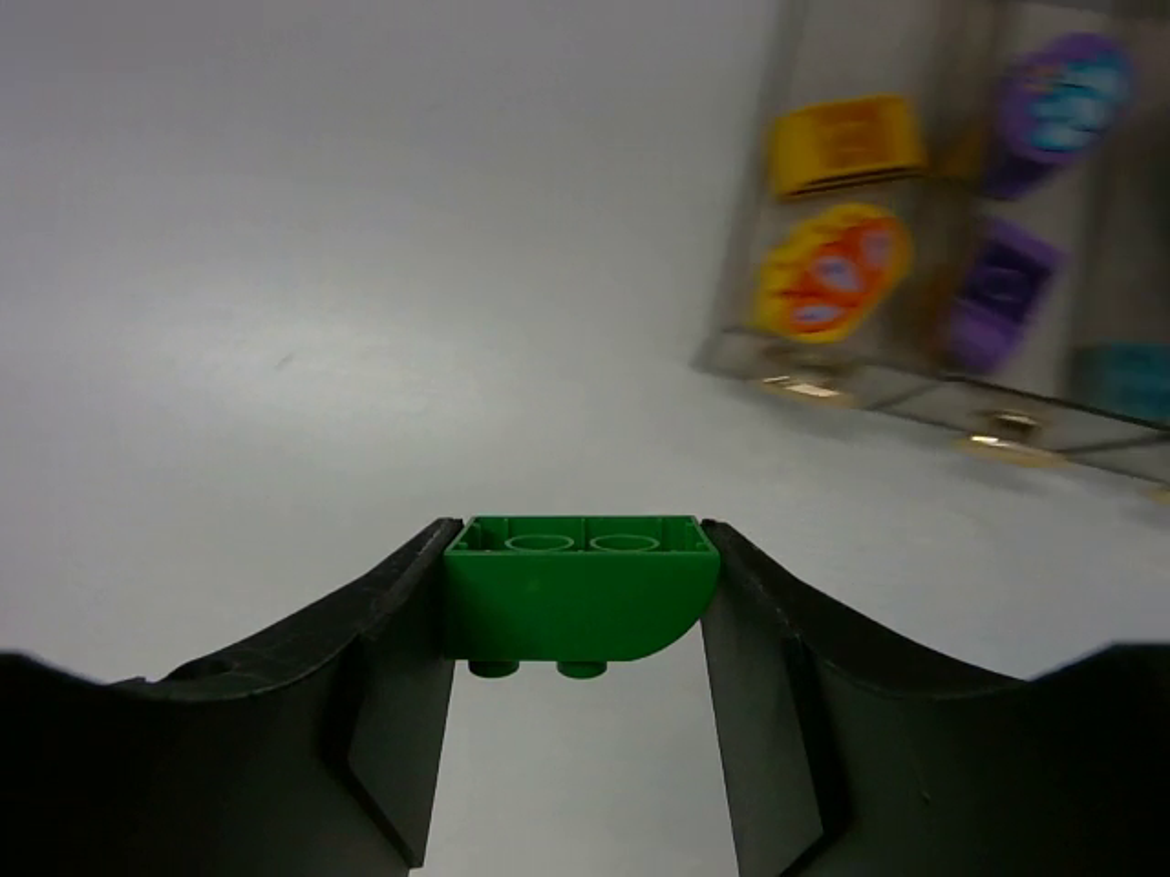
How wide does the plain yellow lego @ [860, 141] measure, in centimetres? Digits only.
3.5
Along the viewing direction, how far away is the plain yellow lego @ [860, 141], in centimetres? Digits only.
29.8
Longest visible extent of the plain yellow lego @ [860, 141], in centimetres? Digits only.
6.1
